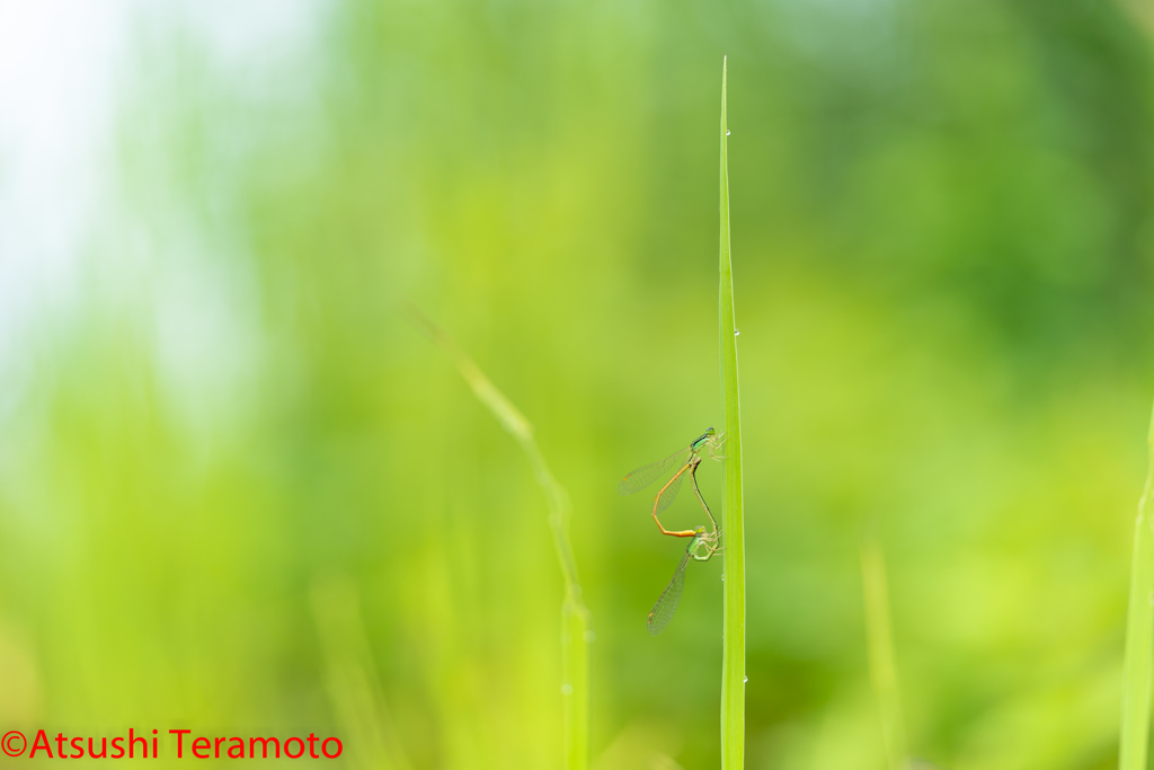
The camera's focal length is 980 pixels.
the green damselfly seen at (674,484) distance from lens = 19 cm.
